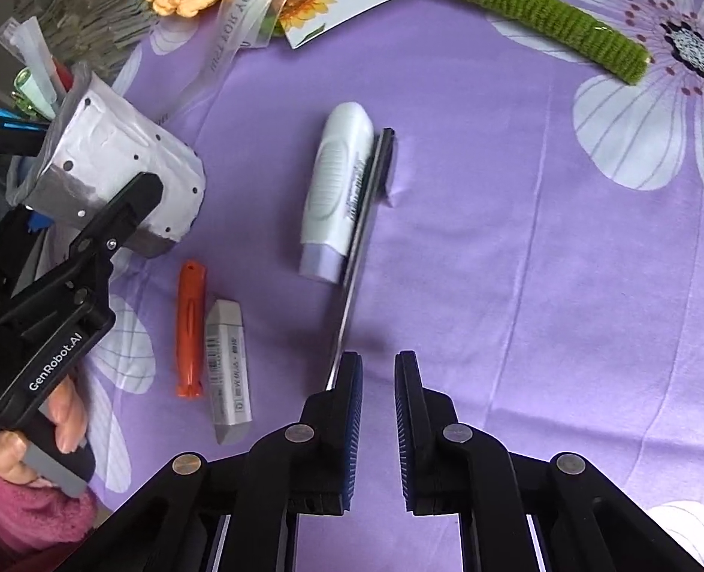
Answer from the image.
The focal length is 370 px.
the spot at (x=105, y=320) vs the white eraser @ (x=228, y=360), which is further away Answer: The white eraser @ (x=228, y=360).
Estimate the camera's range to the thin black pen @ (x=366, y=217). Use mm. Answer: ~149 millimeters.
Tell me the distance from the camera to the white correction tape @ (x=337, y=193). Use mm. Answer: ~139 millimeters.
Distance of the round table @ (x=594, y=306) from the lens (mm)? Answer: ~120 millimeters.
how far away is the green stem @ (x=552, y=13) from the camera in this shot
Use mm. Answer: ~125 millimeters.
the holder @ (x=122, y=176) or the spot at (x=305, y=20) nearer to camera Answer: The holder @ (x=122, y=176).
